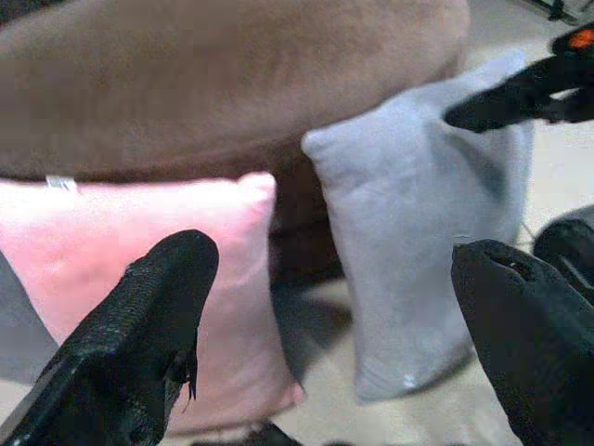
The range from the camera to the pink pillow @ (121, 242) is 30.8 cm.
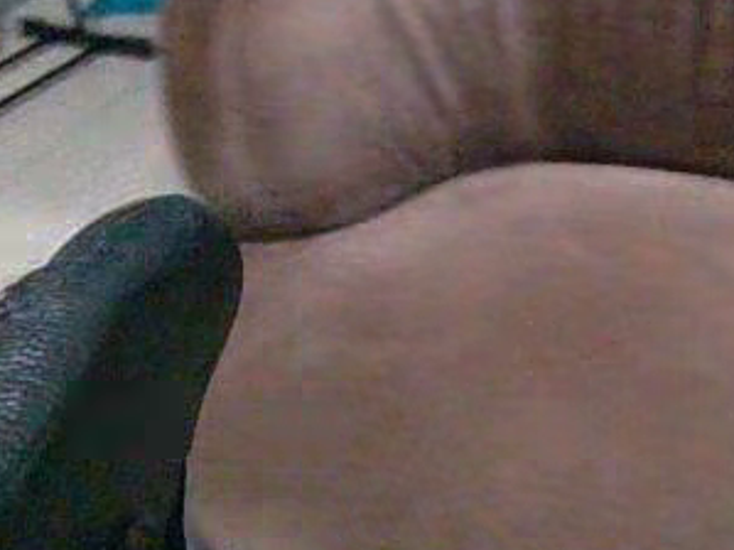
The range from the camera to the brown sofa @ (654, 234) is 77.9 cm.
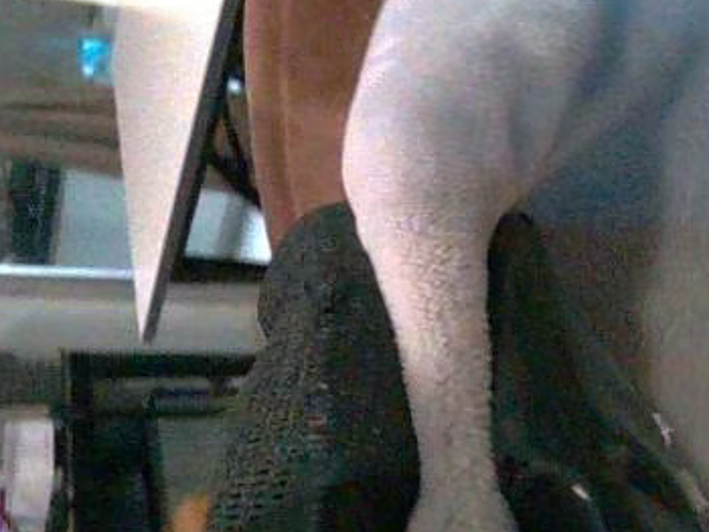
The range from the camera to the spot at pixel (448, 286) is 6.8 cm.
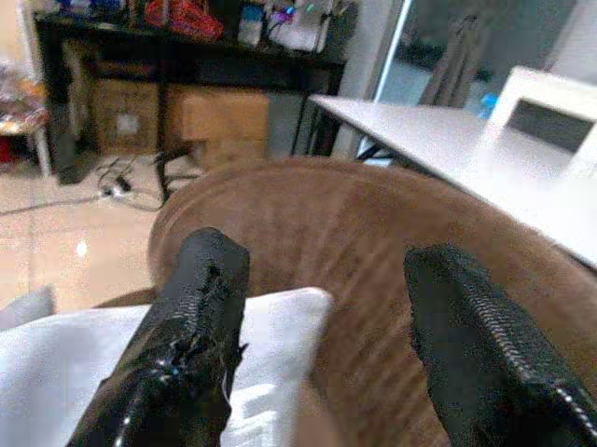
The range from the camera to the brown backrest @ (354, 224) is 61.2 cm.
